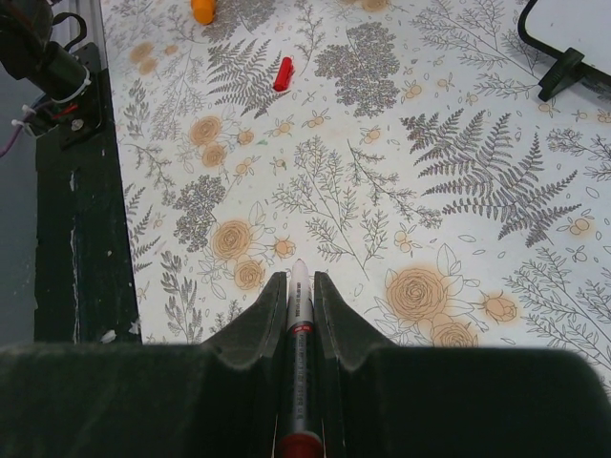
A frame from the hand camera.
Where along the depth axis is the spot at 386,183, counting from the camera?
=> 32.2 centimeters, roughly.
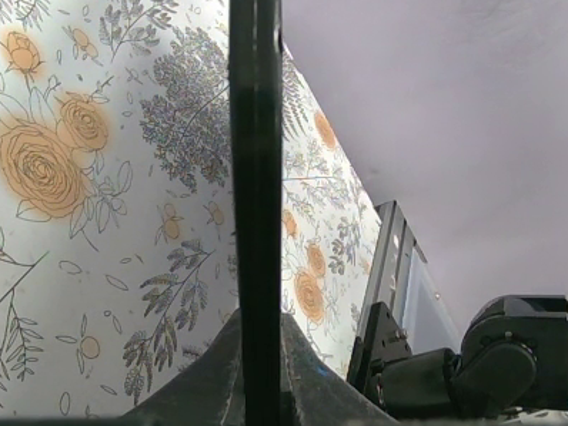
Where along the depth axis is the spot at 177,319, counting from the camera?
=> 26.8 centimeters, roughly.
